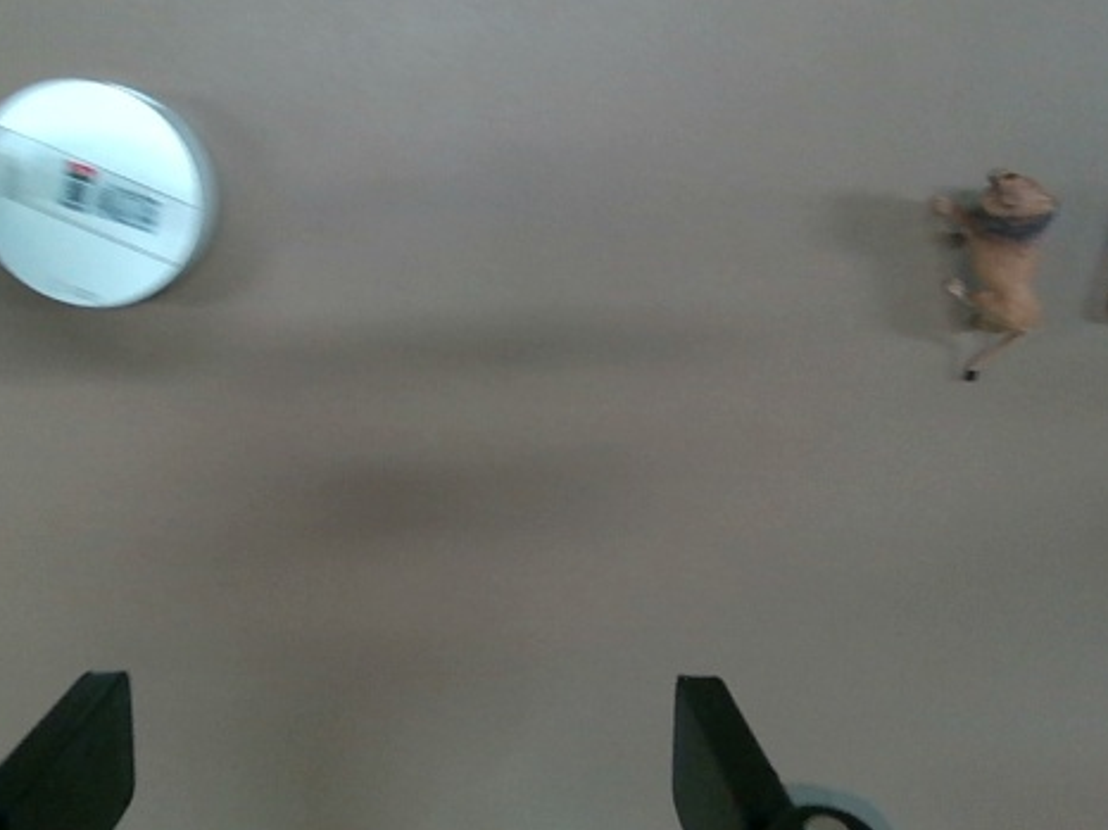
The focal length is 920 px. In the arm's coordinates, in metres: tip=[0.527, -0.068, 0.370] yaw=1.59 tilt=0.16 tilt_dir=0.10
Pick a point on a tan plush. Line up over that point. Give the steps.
Tan plush: at (1004, 229)
Going straight down, the gripper lands at: (435, 295)
Error right in the picture ≈ 0.299 m
Error up in the picture ≈ 0.037 m
Picture right, in the arm's axes = (cos(yaw), sin(yaw)) = (cos(1.59), sin(1.59)) = (-0.019, 1.000)
Picture up, in the arm's axes = (-sin(yaw), cos(yaw)) = (-1.000, -0.019)
Move = error right × picture right + error up × picture up = 0.299 × (-0.019, 1.000) + 0.037 × (-1.000, -0.019) = (-0.043, 0.298) m
Target = tip + move = (0.527, -0.068) + (-0.043, 0.298) = (0.484, 0.230) m
Length of the move = √((-0.043)² + 0.298²) = 0.301 m
Lined up to begin with (within 0.02 m)? 0.301 ≥ 0.02, so no
